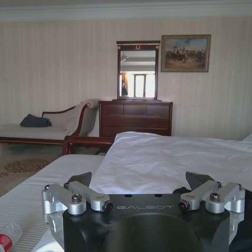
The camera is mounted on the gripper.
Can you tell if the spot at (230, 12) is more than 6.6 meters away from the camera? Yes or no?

No

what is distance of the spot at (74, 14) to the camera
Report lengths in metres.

Roughly 3.61 meters

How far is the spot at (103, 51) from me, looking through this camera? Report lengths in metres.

Roughly 3.64 meters

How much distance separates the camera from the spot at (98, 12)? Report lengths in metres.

Roughly 3.56 meters

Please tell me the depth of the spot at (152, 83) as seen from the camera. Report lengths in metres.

Roughly 3.58 meters

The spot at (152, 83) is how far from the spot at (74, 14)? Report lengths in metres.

Roughly 1.81 meters

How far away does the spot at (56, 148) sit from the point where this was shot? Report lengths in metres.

Roughly 3.60 meters

